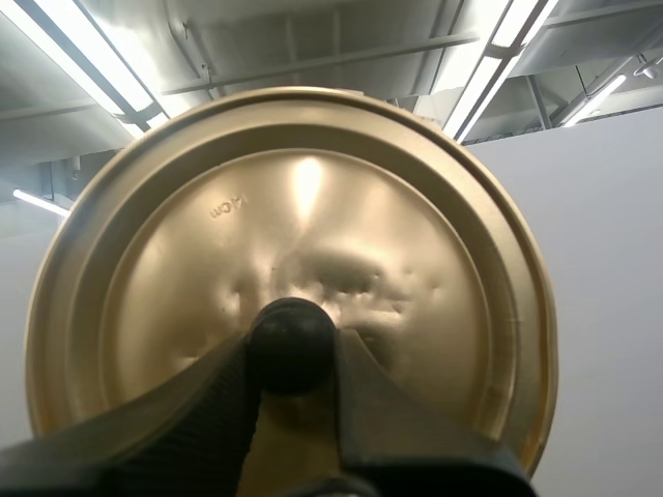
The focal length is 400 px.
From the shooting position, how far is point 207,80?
2133mm

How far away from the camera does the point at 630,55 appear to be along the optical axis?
2636 millimetres

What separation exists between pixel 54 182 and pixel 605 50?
4.033m

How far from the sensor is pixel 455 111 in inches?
105.48

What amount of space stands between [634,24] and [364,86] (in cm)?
159.9

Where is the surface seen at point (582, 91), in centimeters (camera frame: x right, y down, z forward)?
(214.0, -137.0, 350.0)

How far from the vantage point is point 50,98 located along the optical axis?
2034 mm

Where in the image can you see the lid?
[311, 208]

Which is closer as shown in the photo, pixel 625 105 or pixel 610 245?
pixel 610 245

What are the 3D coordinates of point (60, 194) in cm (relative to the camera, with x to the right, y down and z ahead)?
(-216.5, -41.5, 310.3)

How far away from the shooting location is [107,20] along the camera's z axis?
1.654m

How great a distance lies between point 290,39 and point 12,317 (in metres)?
1.920

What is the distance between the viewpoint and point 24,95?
1.990 m

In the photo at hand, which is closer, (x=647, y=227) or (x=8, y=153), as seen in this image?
(x=647, y=227)

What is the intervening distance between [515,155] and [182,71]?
2031mm

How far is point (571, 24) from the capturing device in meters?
2.229

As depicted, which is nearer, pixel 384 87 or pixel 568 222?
pixel 568 222

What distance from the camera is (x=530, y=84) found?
3800 mm
